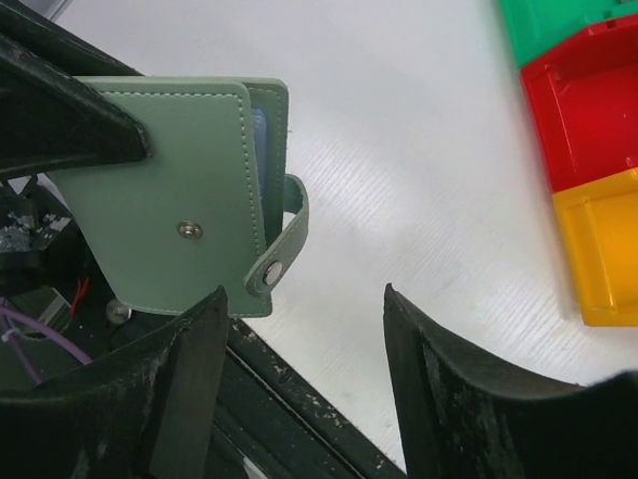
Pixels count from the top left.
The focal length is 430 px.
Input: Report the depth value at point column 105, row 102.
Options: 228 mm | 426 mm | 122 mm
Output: 122 mm
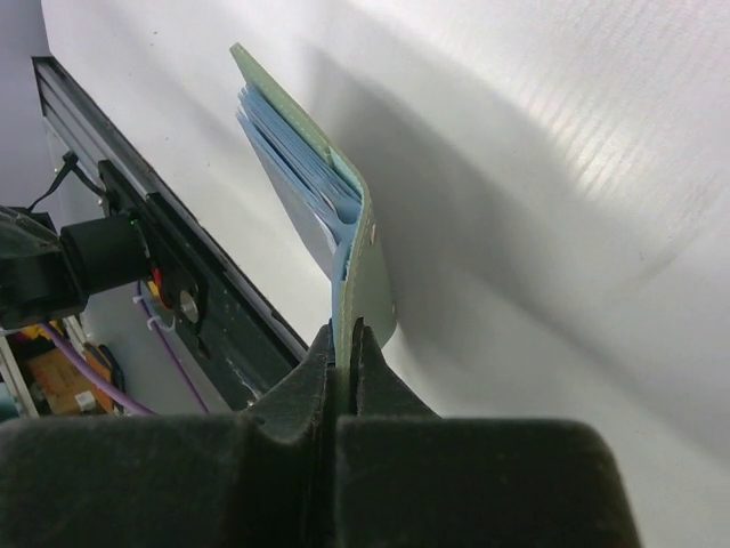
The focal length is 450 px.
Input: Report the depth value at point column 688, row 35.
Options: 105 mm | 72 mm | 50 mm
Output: 105 mm
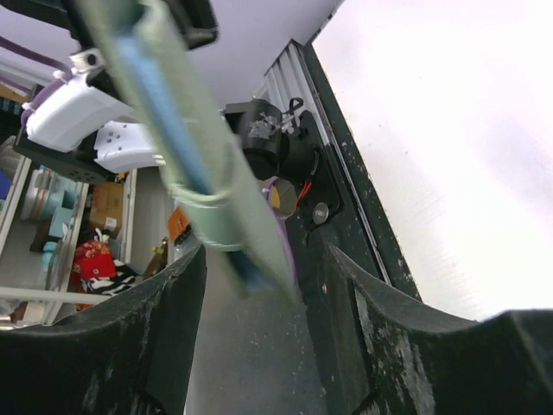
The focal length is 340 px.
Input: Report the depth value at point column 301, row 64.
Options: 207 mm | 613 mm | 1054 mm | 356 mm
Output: 613 mm
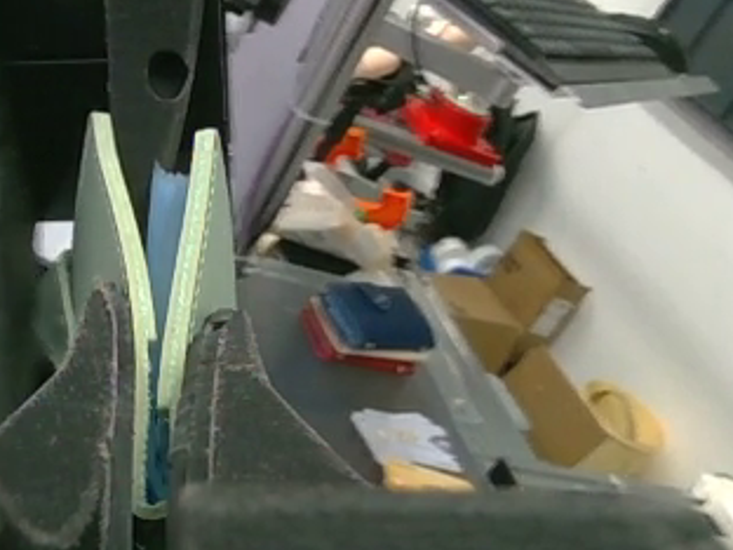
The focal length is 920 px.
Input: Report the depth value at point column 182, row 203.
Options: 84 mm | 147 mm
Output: 147 mm
